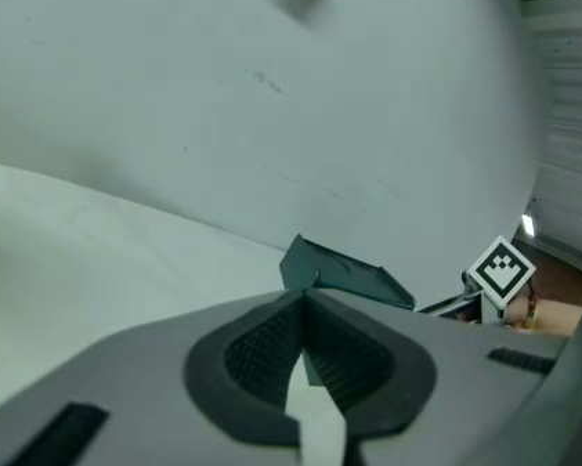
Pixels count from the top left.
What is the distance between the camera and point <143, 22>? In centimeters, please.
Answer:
Roughly 21.0cm.
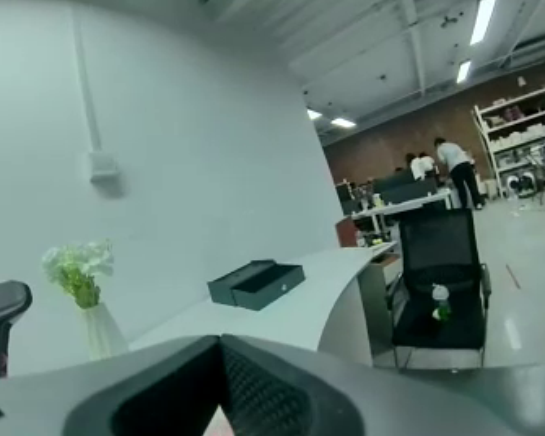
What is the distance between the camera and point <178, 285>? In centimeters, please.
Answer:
Roughly 84.2cm.
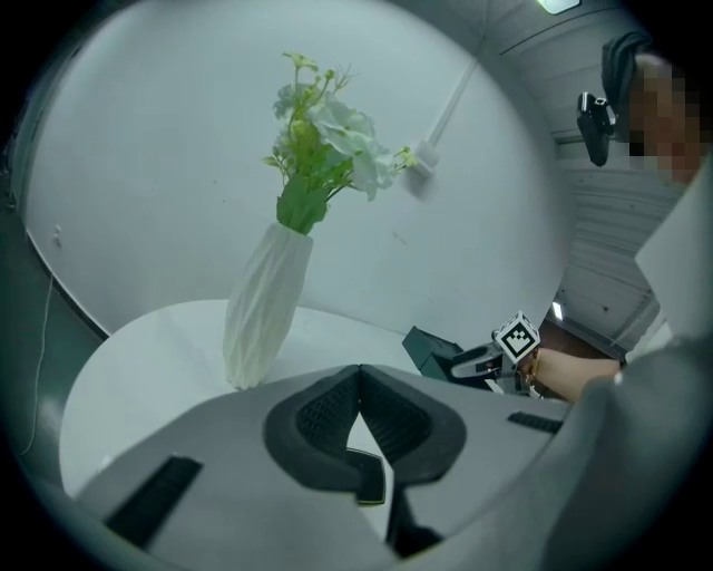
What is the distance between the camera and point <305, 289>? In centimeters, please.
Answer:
Roughly 50.9cm.
